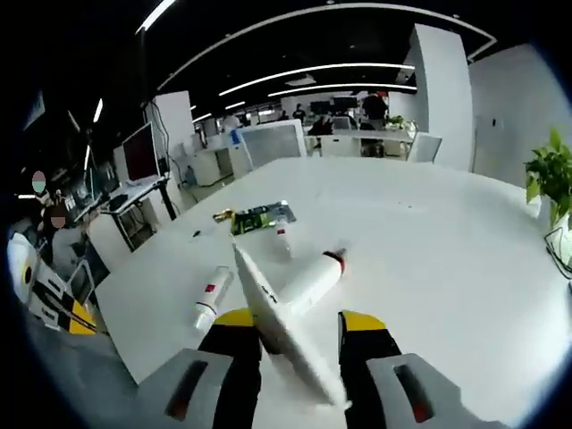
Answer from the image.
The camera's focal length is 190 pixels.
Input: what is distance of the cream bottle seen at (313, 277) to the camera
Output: The depth is 23.8 centimeters.
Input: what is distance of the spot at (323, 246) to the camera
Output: The depth is 35.0 centimeters.
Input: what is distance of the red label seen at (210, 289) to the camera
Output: The depth is 24.3 centimeters.
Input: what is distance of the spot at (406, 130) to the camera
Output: The depth is 396.6 centimeters.
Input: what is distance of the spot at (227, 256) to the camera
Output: The depth is 35.3 centimeters.
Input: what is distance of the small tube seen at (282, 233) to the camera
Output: The depth is 35.0 centimeters.
